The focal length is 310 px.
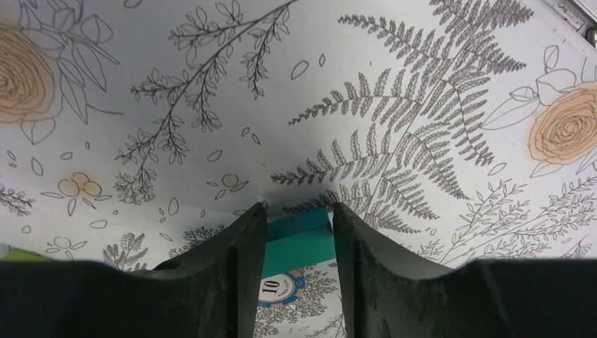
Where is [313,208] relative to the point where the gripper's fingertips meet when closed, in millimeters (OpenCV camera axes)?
(7, 0, 4)

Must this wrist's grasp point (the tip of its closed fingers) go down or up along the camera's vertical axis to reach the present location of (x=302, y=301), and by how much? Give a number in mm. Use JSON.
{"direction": "down", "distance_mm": 64}

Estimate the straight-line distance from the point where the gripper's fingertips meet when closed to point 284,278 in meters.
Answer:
0.055

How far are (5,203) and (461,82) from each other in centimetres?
20.7

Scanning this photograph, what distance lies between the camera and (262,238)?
12.9 cm

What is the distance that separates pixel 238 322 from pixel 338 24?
10.2 cm

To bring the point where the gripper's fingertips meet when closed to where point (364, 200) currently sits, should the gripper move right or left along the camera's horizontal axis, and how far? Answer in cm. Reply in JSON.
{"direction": "right", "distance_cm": 3.2}

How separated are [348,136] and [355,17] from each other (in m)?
0.047

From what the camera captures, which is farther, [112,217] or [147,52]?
[112,217]

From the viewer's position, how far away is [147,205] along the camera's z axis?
0.474 ft

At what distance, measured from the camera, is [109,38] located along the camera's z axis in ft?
0.345

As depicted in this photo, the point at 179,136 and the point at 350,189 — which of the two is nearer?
the point at 179,136

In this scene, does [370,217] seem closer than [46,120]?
No

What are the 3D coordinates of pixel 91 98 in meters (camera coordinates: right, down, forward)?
(-0.081, -0.028, 0.115)

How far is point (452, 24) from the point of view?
11.2cm

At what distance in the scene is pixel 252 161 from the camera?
13.6 cm

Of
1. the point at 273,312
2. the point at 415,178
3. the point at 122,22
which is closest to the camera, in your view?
the point at 122,22

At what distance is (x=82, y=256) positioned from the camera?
0.520 feet

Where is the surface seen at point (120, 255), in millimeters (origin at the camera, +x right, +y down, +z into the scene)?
(-96, 44, 161)

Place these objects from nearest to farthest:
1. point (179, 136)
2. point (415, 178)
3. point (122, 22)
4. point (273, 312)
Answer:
point (122, 22), point (179, 136), point (415, 178), point (273, 312)

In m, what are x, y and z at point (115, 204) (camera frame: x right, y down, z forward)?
(-0.088, 0.015, 0.143)

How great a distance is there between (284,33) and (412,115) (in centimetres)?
6.3

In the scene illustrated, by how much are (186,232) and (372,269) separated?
112 mm

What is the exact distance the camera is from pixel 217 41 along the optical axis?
10.9 centimetres

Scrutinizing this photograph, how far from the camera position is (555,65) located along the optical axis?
0.404 feet

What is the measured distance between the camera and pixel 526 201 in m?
0.163
